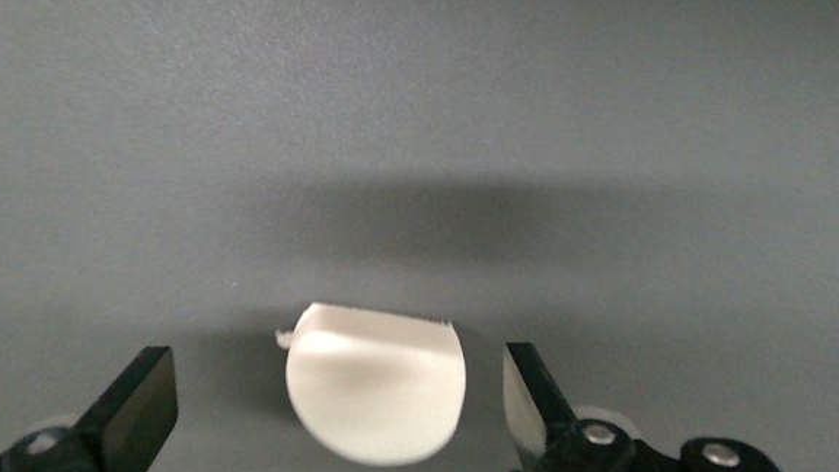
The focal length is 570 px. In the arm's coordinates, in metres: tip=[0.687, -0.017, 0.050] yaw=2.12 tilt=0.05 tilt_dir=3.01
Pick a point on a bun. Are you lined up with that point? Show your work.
Bun: at (376, 382)
Where the gripper would land: (344, 346)
Offset right in the picture ≈ 0.011 m
Offset up in the picture ≈ -0.011 m
Picture right, in the arm's axes = (cos(yaw), sin(yaw)) = (cos(2.12), sin(2.12)) = (-0.522, 0.853)
Picture up, in the arm's axes = (-sin(yaw), cos(yaw)) = (-0.853, -0.522)
Move = offset right * picture right + offset up * picture up = 0.011 * (-0.522, 0.853) + (-0.011) * (-0.853, -0.522) = (0.004, 0.015) m
Goal = tip + move = (0.687, -0.017) + (0.004, 0.015) = (0.691, -0.002) m
Length of the move = sqrt(0.004^2 + 0.015^2) = 0.016 m
Lined up (within 0.02 m)? 0.016 < 0.02, so yes
